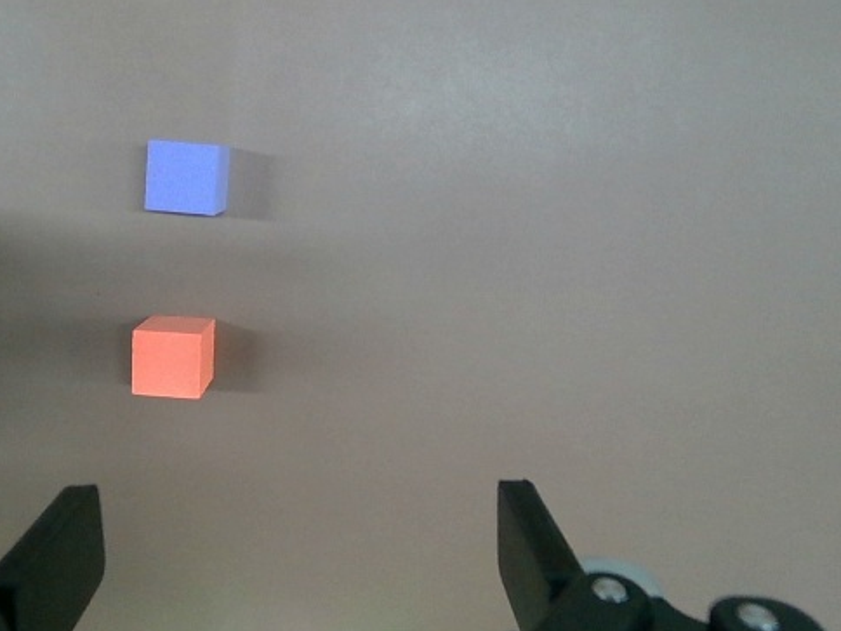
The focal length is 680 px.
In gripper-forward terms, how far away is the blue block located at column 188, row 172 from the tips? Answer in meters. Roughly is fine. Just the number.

0.42

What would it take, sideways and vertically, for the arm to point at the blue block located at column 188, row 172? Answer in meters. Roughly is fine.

left 0.12; up 0.08

